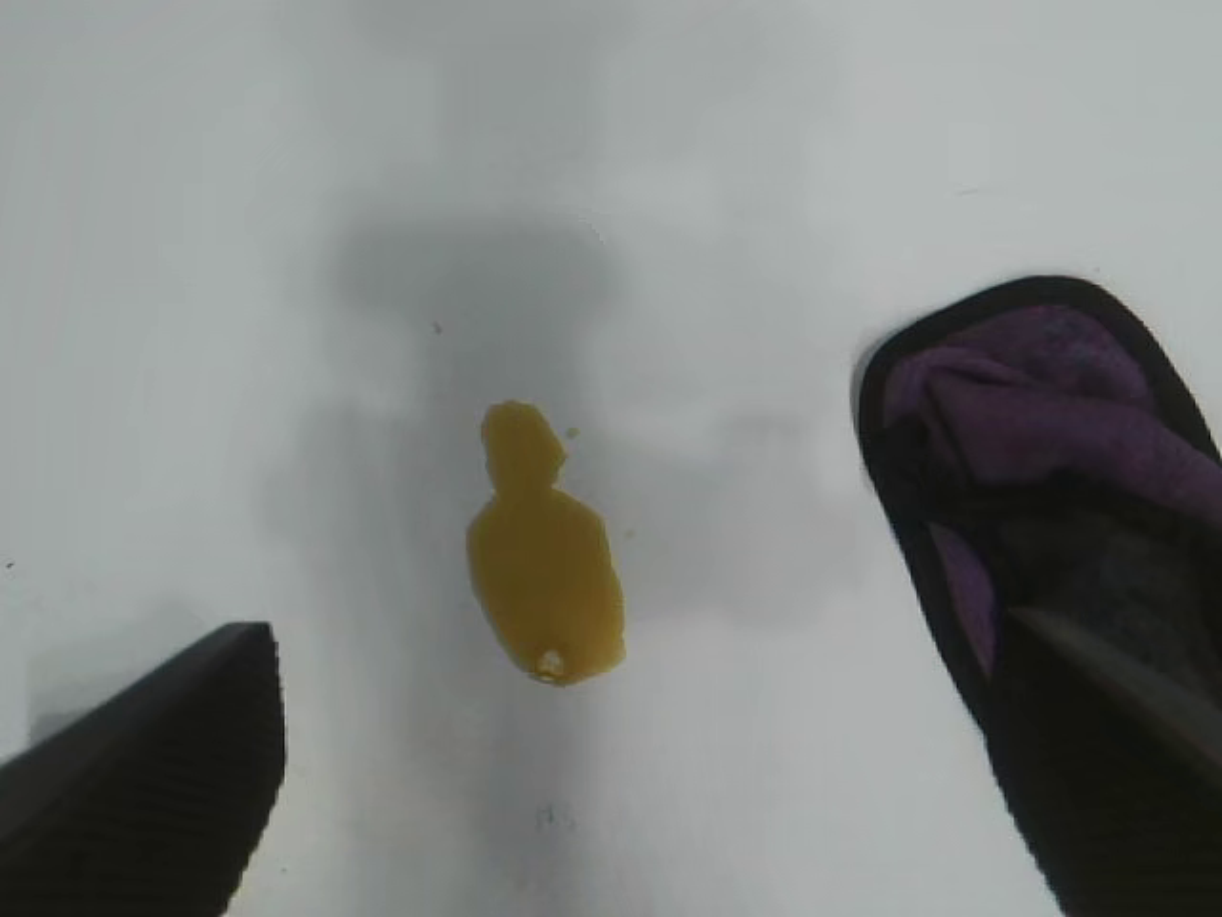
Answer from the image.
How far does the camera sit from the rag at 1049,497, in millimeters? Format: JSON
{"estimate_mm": 244}
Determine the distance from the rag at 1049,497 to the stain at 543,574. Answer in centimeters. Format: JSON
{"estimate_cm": 14.0}
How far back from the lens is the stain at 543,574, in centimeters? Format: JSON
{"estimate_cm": 29.1}
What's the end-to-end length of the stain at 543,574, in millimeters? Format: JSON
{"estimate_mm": 88}
